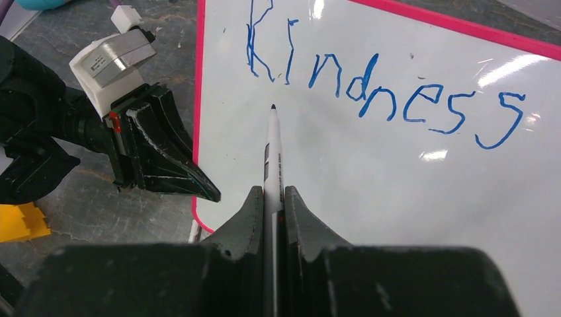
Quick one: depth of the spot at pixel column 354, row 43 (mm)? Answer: 174 mm
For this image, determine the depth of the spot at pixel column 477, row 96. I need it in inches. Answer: 6.2 in
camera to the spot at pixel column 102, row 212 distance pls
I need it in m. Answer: 0.377 m
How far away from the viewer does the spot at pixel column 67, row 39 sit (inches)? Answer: 17.4 in
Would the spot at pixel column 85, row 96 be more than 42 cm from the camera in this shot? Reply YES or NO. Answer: NO
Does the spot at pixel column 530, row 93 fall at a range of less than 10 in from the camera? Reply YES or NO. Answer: YES
